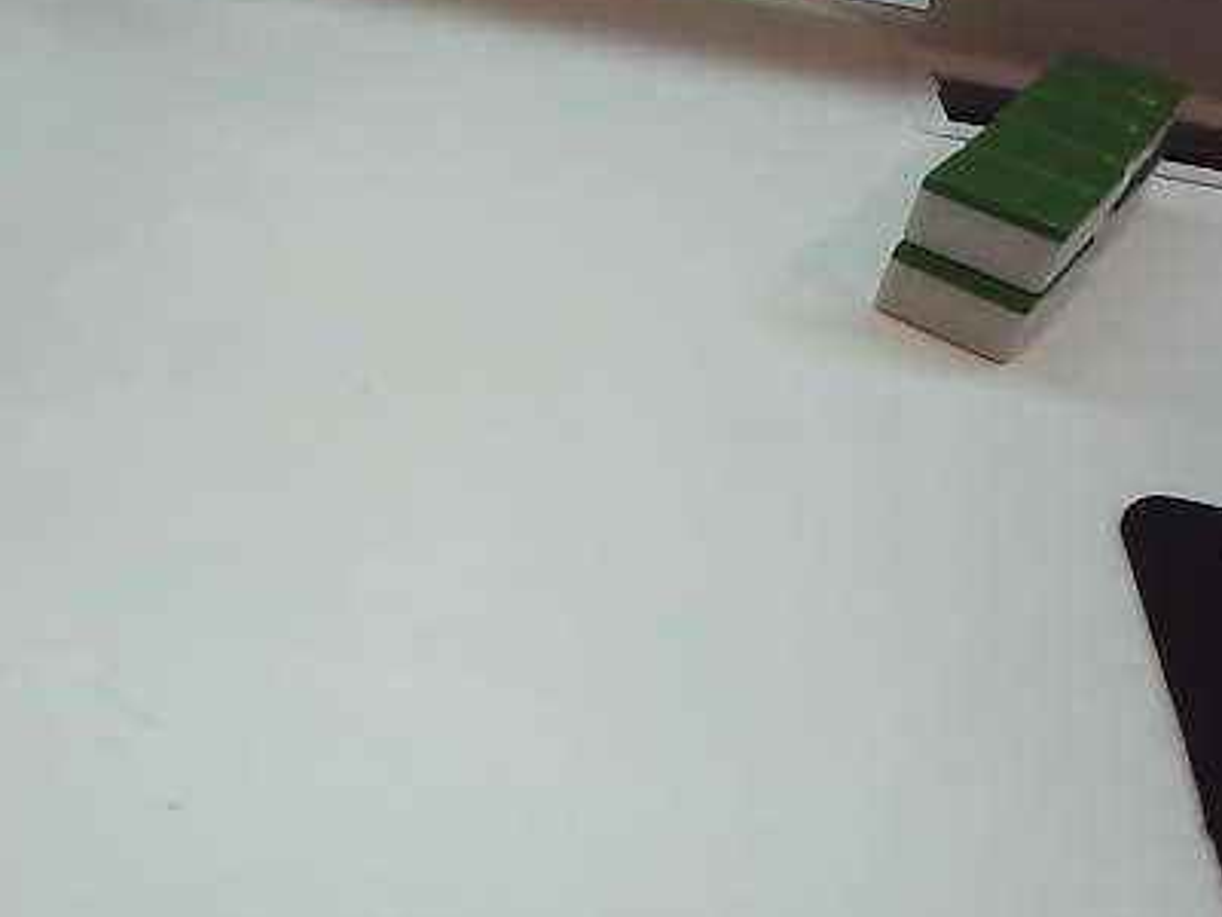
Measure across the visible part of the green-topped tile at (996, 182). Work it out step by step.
True span ≈ 4.3 cm
Opposite edges: (948, 159), (1080, 222)
Span in the image = √((1080 - 948)² + (222 - 159)²) = 146 px
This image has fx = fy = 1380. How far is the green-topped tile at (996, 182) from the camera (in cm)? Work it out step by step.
Depth = focal length × true span / span in the image = 1380 × 4.3 / 146 = 40.6 cm
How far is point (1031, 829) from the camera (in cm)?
27.3
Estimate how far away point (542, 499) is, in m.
0.332
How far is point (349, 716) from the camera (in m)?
0.270
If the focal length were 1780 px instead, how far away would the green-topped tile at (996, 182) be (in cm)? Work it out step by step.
Depth = focal length × true span / span in the image = 1780 × 4.3 / 146 = 52.4 cm
